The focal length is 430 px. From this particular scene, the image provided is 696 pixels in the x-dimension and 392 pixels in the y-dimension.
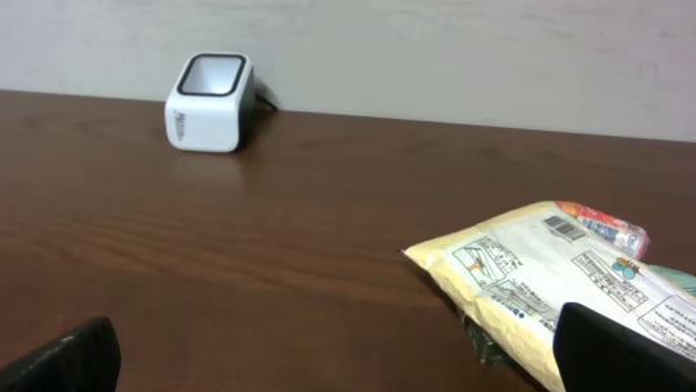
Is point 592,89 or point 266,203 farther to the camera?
point 592,89

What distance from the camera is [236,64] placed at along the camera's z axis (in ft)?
1.69

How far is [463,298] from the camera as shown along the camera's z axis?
0.883 ft

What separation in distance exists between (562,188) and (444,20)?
24.1 cm

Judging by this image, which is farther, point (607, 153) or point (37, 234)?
point (607, 153)

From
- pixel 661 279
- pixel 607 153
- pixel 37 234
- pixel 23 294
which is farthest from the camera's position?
pixel 607 153

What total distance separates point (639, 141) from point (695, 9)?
15.5cm

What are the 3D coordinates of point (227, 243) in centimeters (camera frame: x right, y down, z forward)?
(-10.6, 4.1, 37.0)

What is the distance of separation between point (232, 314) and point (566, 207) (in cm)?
26.2

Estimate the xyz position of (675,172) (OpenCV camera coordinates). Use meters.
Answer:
(0.370, -0.027, 0.497)

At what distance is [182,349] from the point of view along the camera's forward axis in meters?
0.28

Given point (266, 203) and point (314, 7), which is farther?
point (314, 7)

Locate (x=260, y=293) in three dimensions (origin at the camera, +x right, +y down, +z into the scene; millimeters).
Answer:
(-67, 74, 322)

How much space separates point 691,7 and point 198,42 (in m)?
0.59

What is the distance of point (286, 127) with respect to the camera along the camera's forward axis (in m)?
0.57

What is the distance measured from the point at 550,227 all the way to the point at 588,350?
0.24 metres

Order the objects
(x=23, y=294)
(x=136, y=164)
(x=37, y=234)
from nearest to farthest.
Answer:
1. (x=23, y=294)
2. (x=37, y=234)
3. (x=136, y=164)

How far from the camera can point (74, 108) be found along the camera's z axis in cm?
60.8

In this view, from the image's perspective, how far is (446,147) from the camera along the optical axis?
53.6 centimetres

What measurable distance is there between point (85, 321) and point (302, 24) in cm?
42.0

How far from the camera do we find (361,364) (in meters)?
0.27

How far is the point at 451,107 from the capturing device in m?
0.58

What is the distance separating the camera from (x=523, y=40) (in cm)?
52.7
